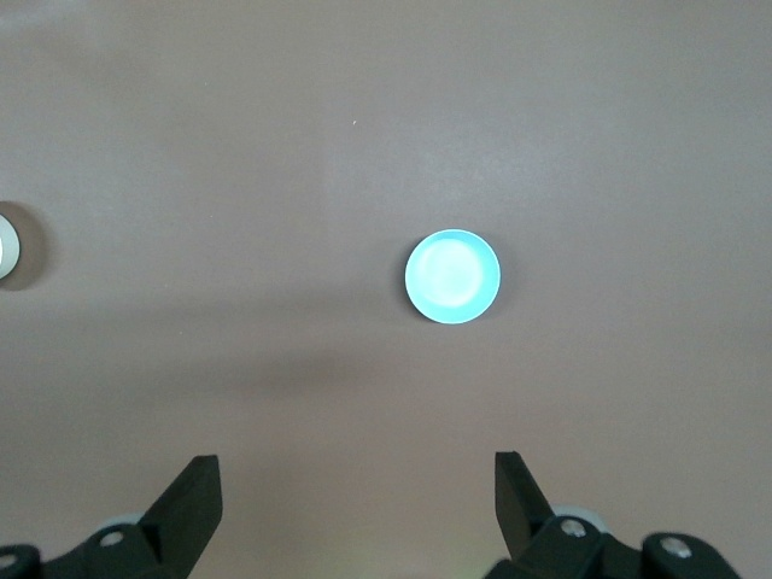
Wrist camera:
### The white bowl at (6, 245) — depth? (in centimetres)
Roughly 60.3 cm.

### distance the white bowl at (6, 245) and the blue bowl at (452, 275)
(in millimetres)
Roughly 586 mm.

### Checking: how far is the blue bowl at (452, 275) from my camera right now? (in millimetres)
I'd estimate 628 mm.

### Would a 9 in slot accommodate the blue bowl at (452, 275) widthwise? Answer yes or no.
Yes.

